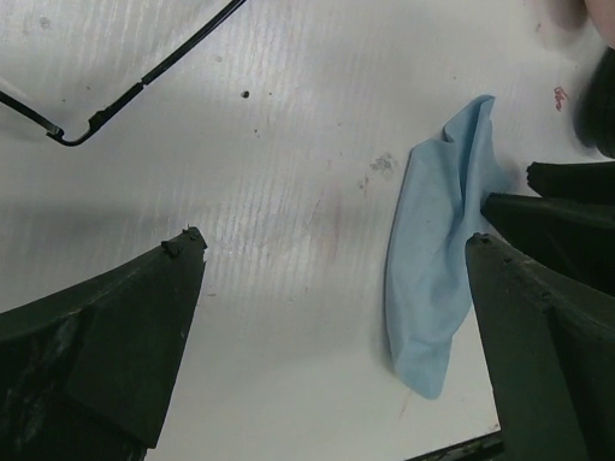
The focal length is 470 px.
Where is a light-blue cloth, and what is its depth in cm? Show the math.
Location: (451, 175)
Endpoints: (396, 371), (482, 97)
Apparent size = √((482 − 396)² + (371 − 97)²) = 287 px
Real size ≈ 15.0 cm
Distance from the camera = focal length × real size ÷ apparent size = 470 × 15.0 ÷ 287 = 24.6 cm
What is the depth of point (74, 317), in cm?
8.1
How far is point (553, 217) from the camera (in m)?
0.220
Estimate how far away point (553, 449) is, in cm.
8.8
